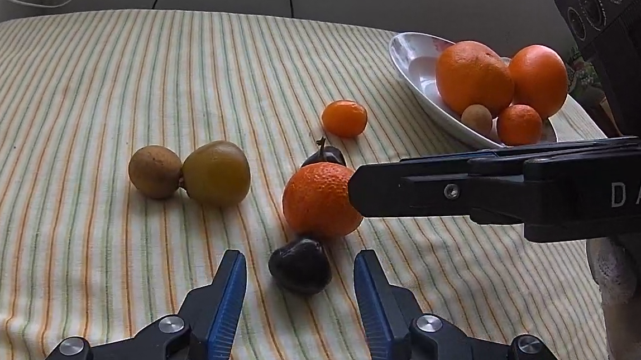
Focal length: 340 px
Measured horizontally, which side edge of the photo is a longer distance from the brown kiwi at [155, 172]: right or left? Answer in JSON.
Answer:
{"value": "right"}
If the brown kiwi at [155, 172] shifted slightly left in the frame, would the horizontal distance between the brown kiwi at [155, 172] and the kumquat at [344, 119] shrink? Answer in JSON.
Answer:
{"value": "no"}
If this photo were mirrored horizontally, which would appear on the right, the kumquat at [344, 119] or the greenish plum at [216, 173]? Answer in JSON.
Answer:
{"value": "the greenish plum"}
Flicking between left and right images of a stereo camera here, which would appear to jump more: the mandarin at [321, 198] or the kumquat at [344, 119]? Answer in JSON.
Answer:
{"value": "the mandarin"}
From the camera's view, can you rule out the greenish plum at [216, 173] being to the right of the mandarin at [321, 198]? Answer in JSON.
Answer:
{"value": "yes"}
